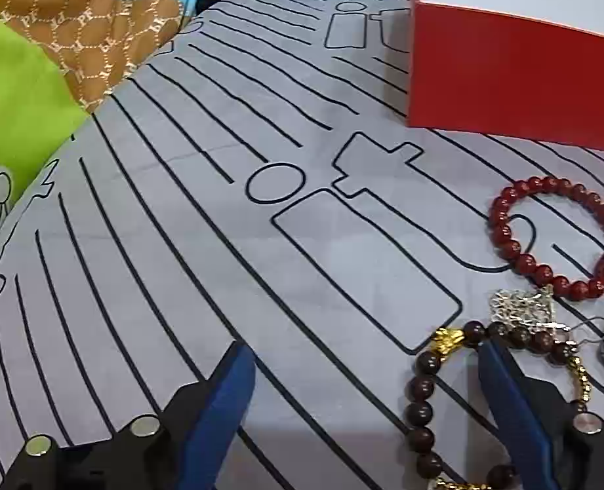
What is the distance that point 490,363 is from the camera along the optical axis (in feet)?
0.333

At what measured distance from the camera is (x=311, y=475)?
0.103m

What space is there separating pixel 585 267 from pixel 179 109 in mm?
223

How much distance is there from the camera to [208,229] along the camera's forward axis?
16.1 centimetres

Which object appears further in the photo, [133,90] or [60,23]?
[60,23]

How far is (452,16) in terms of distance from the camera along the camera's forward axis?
0.454 feet

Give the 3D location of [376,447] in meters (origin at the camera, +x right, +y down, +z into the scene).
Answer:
(0.020, 0.059, 0.105)

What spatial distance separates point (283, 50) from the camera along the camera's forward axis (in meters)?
0.257

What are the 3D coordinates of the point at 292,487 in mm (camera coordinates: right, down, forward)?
(-5, 69, 101)

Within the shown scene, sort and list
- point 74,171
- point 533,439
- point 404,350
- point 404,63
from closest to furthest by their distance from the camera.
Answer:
1. point 533,439
2. point 404,350
3. point 74,171
4. point 404,63

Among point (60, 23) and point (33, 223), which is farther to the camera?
point (60, 23)

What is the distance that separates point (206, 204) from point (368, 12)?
237 millimetres

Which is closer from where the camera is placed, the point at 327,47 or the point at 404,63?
the point at 404,63

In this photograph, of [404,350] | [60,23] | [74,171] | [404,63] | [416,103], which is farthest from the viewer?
[60,23]

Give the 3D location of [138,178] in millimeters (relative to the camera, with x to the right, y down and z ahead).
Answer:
(-82, -32, 187)

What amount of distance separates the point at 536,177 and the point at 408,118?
68 millimetres

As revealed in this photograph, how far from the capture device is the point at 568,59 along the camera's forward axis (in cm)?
13.5

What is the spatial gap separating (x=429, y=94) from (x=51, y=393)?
0.205 meters

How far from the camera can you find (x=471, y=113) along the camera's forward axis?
17.5cm

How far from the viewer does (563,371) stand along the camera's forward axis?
108mm

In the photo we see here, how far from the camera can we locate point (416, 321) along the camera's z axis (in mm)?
128

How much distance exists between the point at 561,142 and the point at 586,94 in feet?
0.106

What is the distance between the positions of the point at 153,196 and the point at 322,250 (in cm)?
8.5
